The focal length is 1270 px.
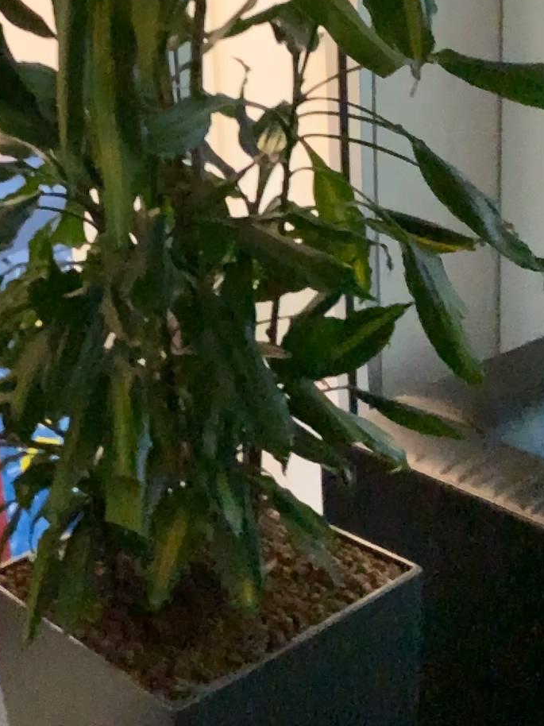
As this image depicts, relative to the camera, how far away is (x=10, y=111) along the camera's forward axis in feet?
4.10

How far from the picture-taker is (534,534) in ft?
6.13

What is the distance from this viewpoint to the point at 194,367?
1.18 meters

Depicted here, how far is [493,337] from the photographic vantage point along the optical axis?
269cm

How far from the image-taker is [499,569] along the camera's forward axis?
1.95 meters

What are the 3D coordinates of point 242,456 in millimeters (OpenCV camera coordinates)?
(-31, 98, 1344)

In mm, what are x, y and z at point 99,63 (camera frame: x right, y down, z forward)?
(-142, -248, 1039)

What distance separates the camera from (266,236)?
1277 mm

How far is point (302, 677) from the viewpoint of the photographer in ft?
4.77

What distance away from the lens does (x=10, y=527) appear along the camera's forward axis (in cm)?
144

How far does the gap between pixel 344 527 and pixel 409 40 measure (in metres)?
1.10

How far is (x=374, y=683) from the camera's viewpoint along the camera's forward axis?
1566 mm

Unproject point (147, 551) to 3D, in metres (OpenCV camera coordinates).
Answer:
(-0.13, 0.20, 1.36)
